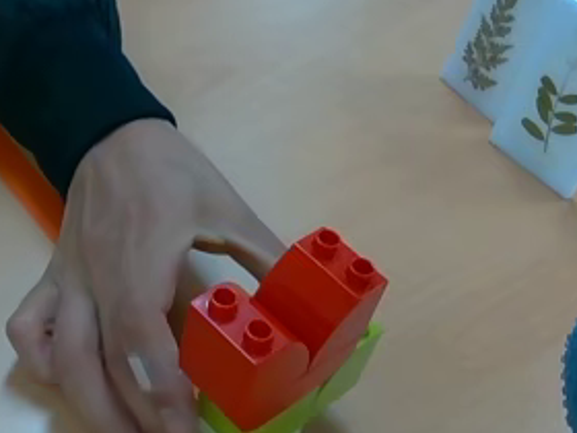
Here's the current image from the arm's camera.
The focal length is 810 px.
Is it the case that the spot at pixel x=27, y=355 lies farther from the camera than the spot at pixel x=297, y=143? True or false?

false

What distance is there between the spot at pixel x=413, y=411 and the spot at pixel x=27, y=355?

It comes to 0.163 meters.

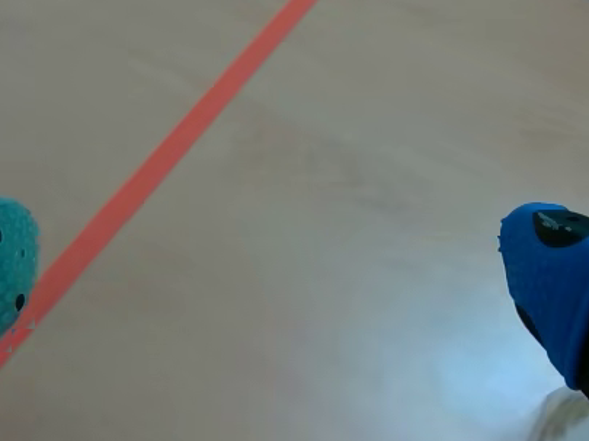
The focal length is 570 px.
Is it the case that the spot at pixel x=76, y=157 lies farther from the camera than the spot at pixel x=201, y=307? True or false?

true

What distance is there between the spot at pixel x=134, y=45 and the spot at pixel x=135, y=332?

It comes to 0.245 meters.

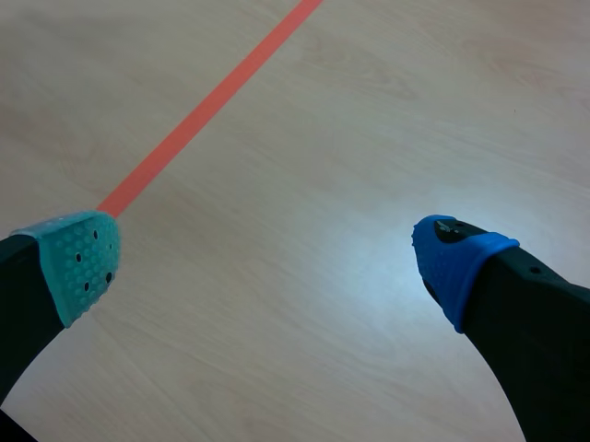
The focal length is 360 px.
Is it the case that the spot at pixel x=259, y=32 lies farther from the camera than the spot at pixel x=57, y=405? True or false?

true

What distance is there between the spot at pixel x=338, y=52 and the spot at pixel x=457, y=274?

It comes to 0.363 meters.

